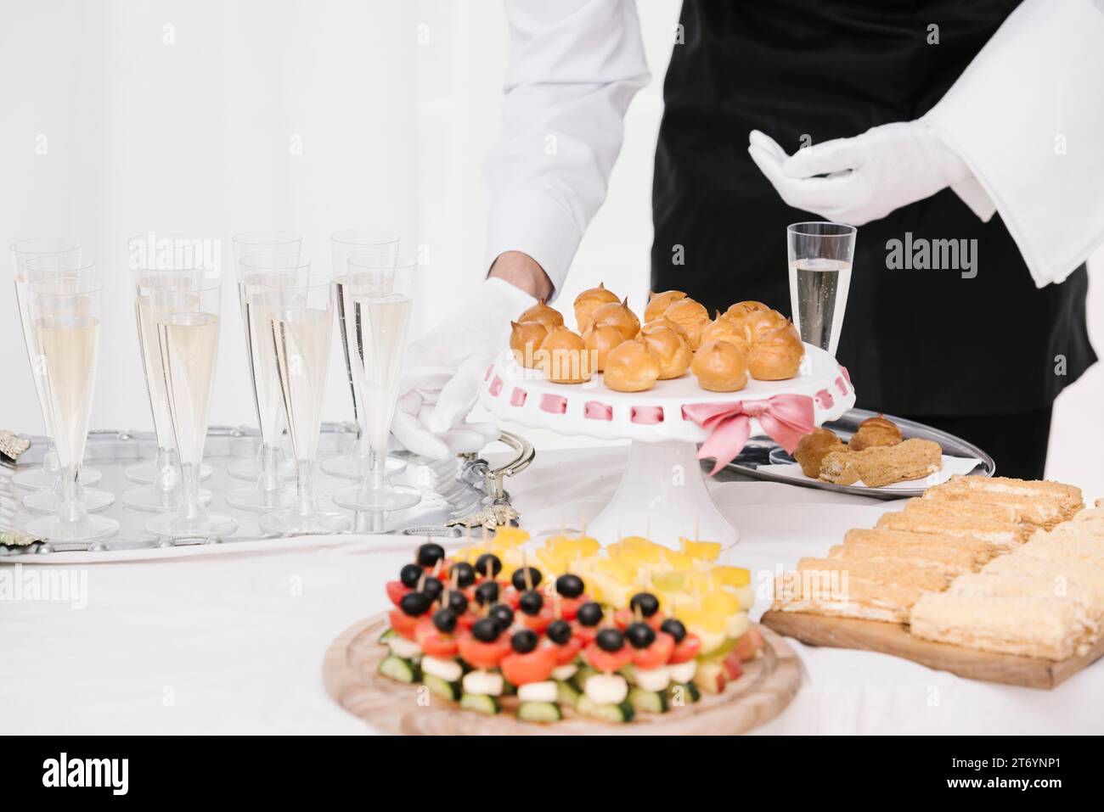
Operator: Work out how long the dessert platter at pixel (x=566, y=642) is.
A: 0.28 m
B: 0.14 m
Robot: A
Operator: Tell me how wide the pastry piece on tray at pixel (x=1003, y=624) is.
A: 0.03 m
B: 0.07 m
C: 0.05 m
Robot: A
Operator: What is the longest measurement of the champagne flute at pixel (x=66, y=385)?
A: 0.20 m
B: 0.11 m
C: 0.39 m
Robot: A
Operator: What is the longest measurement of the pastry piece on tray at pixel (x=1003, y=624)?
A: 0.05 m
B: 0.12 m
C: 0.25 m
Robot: B
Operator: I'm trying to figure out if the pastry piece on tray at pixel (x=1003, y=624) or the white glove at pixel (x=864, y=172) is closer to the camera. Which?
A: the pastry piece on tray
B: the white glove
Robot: A
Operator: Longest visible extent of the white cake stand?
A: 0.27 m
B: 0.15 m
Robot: A
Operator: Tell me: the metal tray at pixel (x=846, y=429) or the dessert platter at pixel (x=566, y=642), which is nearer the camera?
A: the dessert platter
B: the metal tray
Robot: A
